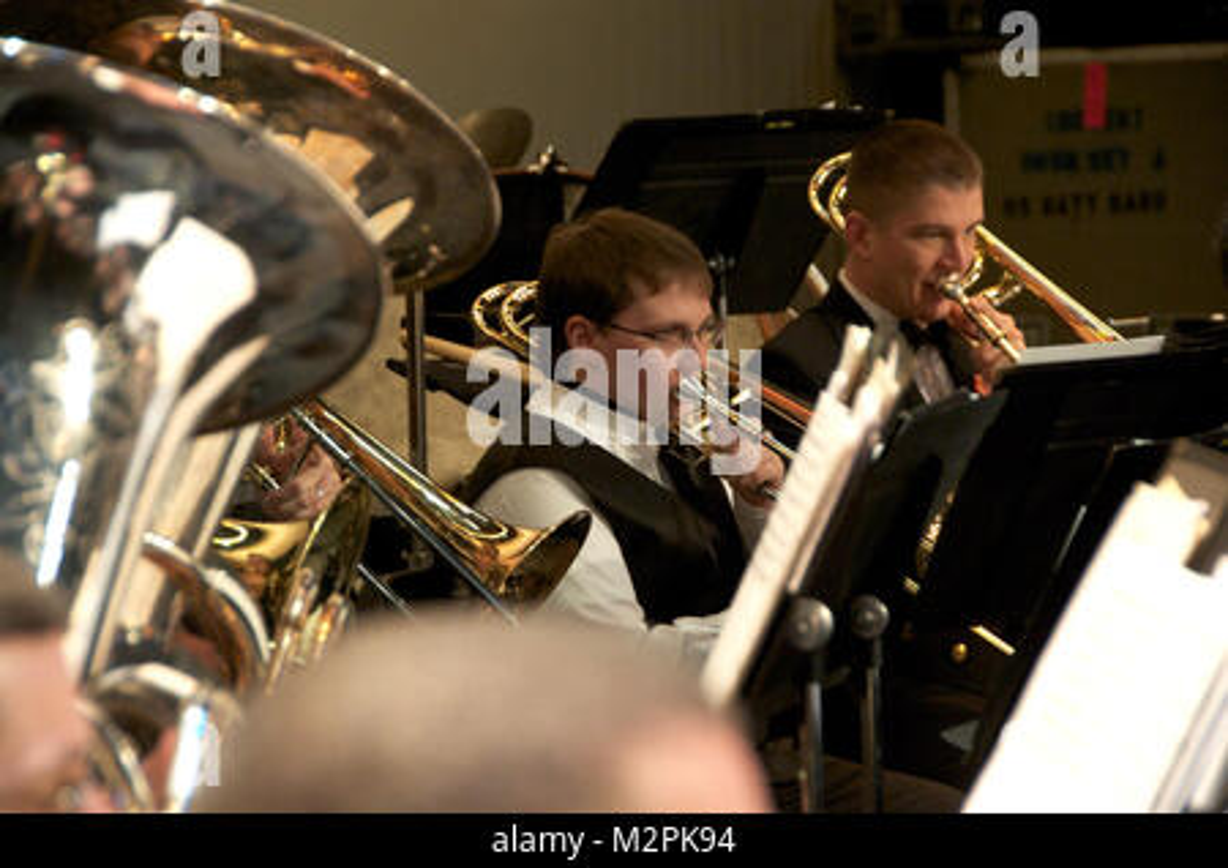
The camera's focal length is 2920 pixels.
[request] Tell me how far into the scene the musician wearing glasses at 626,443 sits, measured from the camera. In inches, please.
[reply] 132.6 in
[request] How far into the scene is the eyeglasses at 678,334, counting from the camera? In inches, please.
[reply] 131.0 in
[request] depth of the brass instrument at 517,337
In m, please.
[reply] 3.609 m
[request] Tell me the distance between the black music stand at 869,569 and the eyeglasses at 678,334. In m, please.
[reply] 0.625 m
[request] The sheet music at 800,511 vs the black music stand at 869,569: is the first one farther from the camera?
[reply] no
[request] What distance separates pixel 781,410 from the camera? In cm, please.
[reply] 365.0 cm
